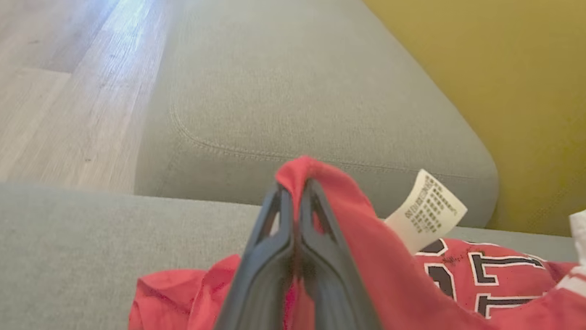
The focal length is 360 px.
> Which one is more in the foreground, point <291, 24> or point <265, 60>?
point <265, 60>
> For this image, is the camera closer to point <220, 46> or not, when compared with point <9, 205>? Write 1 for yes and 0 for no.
0
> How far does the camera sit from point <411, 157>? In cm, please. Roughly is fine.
~52 cm
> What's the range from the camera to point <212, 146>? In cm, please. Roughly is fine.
~44 cm
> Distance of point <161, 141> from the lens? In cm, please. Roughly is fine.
~45 cm
